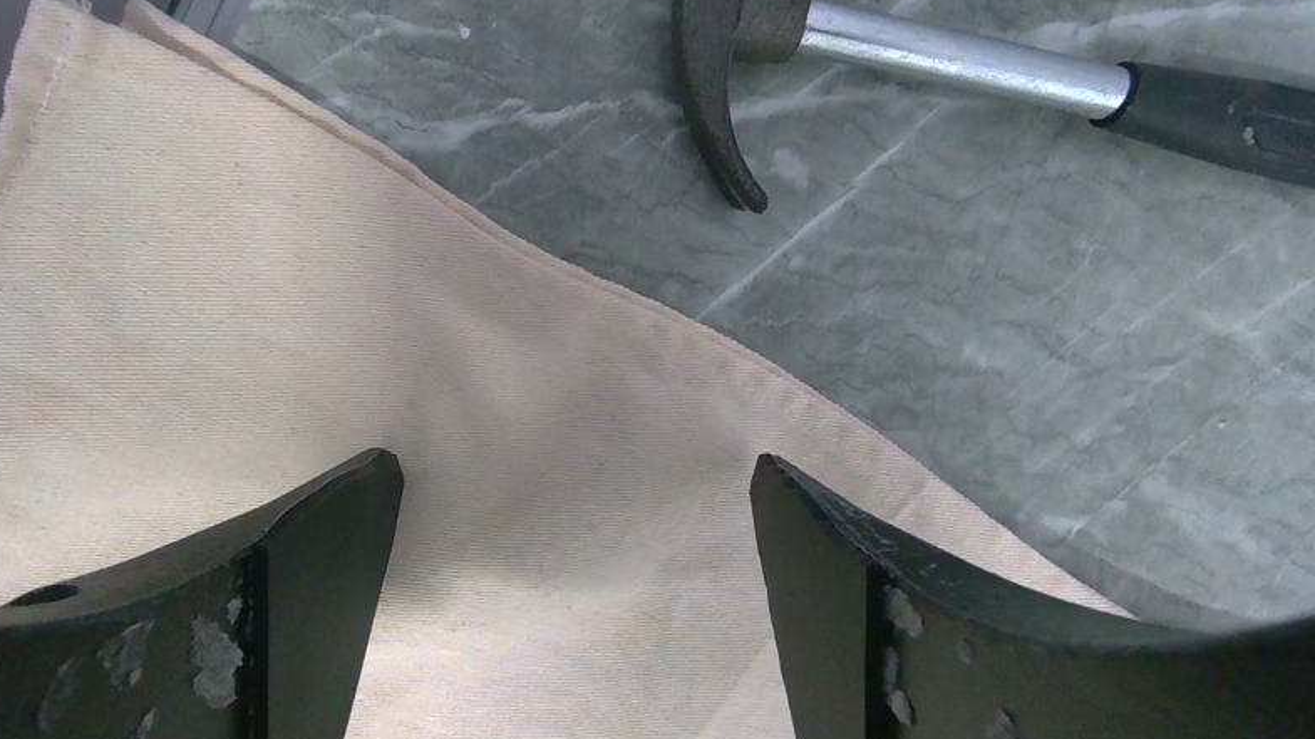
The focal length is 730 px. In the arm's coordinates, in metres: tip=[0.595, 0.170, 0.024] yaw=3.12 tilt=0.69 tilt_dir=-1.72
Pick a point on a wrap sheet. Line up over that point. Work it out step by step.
Wrap sheet: at (211, 307)
Going straight down, the gripper lands at: (571, 456)
Error right in the image ≈ -0.072 m
Error up in the image ≈ 0.031 m
Image right, in the arm's axes = (cos(yaw), sin(yaw)) = (cos(3.12), sin(3.12)) = (-1.000, 0.022)
Image up, in the arm's axes = (-sin(yaw), cos(yaw)) = (-0.022, -1.000)
Move = error right * image right + error up * image up = -0.072 * (-1.000, 0.022) + 0.031 * (-0.022, -1.000) = (0.071, -0.033) m
Goal = tip + move = (0.595, 0.170) + (0.071, -0.033) = (0.666, 0.137) m
Distance to move = sqrt(0.071^2 + (-0.033)^2) = 0.078 m
Lined up already (within 0.02 m)? 0.078 >= 0.02, so no
